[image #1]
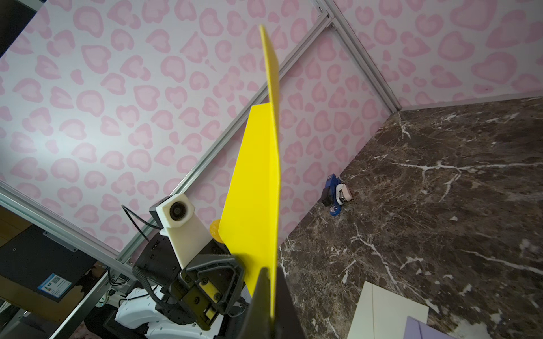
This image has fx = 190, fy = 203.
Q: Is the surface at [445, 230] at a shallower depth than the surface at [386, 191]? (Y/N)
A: Y
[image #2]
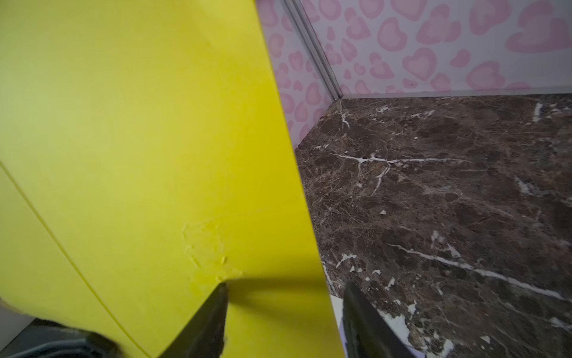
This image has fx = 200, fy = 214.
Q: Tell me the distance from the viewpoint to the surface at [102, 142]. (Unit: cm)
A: 6.6 cm
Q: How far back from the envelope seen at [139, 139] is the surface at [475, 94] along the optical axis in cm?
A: 33.3 cm
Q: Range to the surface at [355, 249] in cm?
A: 36.8 cm
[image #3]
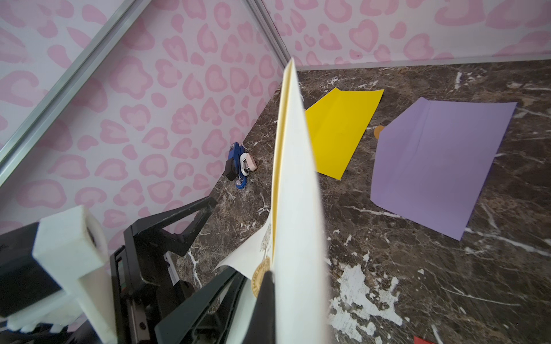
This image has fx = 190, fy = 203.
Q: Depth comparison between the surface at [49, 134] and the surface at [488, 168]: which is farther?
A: The surface at [49, 134]
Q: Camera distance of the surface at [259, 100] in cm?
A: 69.8 cm
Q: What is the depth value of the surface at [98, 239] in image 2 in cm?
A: 8.5 cm
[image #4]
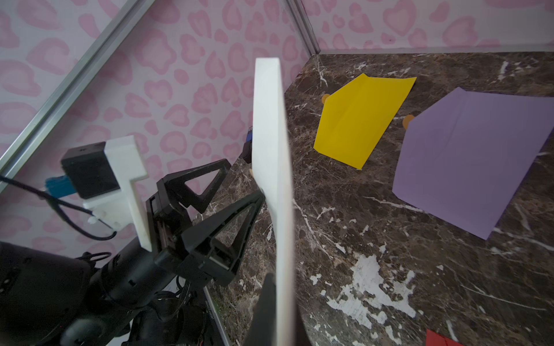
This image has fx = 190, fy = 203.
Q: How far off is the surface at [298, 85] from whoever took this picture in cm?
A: 63.4 cm
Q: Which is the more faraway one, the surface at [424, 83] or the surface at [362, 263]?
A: The surface at [424, 83]
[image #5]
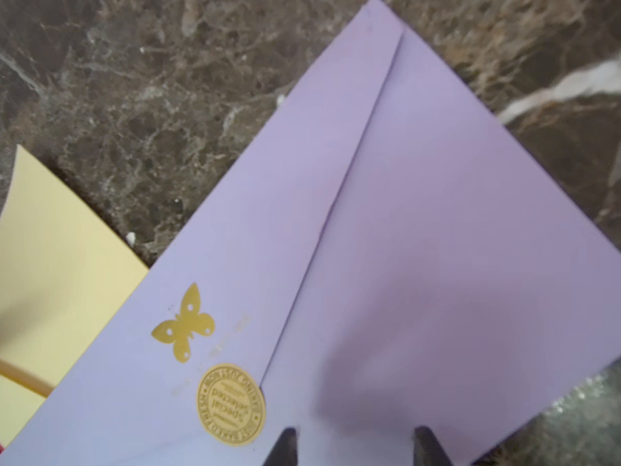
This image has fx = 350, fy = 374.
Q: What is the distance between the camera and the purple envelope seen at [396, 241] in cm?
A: 9.8 cm
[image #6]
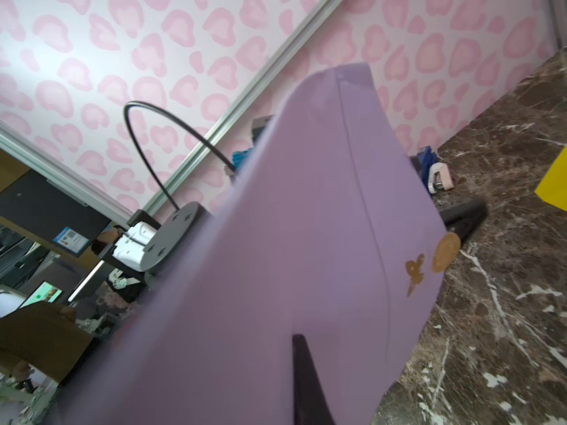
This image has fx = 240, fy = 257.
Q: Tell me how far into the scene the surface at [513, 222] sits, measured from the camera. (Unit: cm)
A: 36.1 cm
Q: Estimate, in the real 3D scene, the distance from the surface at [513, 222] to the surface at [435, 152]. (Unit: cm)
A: 25.2 cm
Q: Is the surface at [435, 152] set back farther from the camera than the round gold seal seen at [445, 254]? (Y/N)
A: Y
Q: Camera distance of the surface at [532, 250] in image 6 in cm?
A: 32.3 cm
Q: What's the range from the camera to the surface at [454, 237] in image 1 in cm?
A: 33.1 cm
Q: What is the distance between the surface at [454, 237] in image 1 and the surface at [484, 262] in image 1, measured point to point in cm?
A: 5.1 cm
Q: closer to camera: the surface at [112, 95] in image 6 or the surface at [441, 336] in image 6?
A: The surface at [441, 336] in image 6
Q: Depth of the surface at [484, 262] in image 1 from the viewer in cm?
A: 28.5 cm
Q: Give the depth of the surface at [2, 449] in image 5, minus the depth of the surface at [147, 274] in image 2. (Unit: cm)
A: 7.6 cm
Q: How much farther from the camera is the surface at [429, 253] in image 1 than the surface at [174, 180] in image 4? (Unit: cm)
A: 11.2 cm
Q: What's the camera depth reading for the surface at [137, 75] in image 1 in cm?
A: 56.7 cm
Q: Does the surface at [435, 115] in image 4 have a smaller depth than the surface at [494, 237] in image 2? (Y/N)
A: N
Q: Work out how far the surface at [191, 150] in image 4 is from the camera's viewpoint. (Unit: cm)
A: 60.2 cm
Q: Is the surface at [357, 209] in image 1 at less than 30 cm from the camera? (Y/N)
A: N
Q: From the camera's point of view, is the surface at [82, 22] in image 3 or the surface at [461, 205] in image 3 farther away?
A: The surface at [82, 22] in image 3
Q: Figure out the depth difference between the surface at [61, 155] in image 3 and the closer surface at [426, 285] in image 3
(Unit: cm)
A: 16.7 cm
